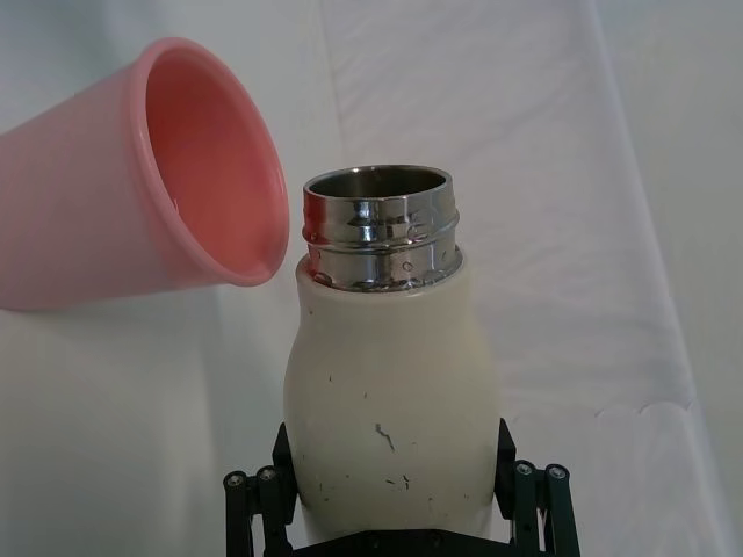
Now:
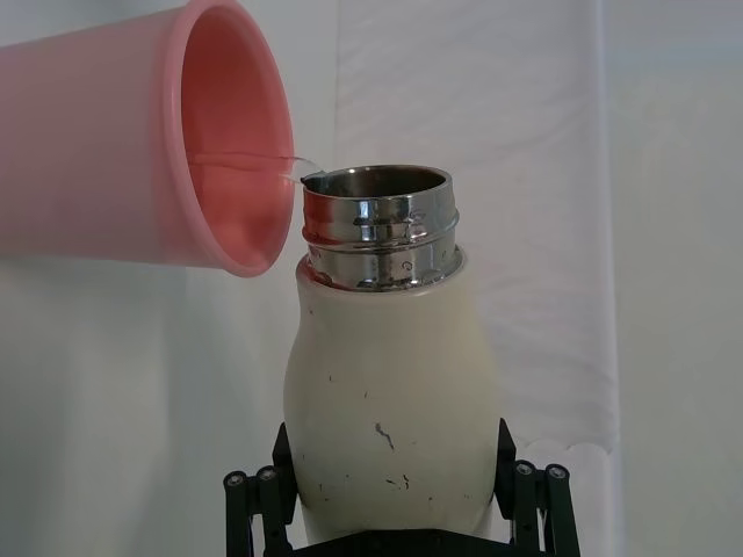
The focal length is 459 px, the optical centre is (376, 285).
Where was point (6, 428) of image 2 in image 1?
[77, 461]
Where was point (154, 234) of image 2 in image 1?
[156, 262]
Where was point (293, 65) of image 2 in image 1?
[289, 88]
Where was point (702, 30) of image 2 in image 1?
out of view
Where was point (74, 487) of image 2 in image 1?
[148, 509]
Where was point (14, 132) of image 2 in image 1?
[25, 198]
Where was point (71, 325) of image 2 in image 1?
[118, 363]
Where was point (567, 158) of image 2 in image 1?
[580, 115]
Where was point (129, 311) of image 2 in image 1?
[170, 343]
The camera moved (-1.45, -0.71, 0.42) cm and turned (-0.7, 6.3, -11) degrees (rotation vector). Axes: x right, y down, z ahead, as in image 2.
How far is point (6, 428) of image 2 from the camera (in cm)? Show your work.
In image 1: (77, 461)
Lens distortion: small
With the camera's turn undone = (77, 461) rotated by (0.7, -6.3, 11) degrees = (-30, 399)
Parallax in x = -30 − 6 = -36 px
Pixels from centre = -30 − 376 = -406 px
Depth = (focal length × move right − pixels from centre × move ahead) ÷ parallax = (459 × (-1.45) − (-406) × 0.42) ÷ (-36) = (-665.55 − (-170.52)) ÷ (-36) = -495.03 ÷ (-36) = 13.8 cm
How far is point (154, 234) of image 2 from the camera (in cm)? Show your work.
In image 1: (156, 262)
Lens distortion: small
With the camera's turn undone = (156, 262) rotated by (0.7, -6.3, 11) degrees = (100, 206)
Parallax in x = 100 − 154 = -54 px
Pixels from centre = 100 − 376 = -276 px
Depth = (focal length × move right − pixels from centre × move ahead) ÷ parallax = (459 × (-1.45) − (-276) × 0.42) ÷ (-54) = (-665.55 − (-115.92)) ÷ (-54) = -549.63 ÷ (-54) = 10.2 cm
